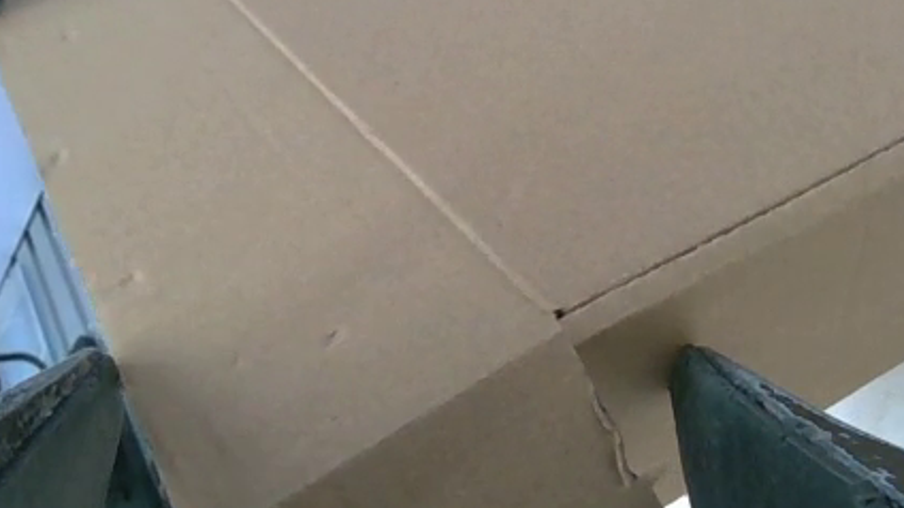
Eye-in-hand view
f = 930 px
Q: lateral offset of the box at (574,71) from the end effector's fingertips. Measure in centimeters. That's 3.5 cm to the right.
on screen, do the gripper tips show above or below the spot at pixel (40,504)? The gripper tips appear above the spot at pixel (40,504) in the photo.
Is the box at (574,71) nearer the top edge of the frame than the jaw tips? Yes.
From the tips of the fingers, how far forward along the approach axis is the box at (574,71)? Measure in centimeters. 6.6 cm.
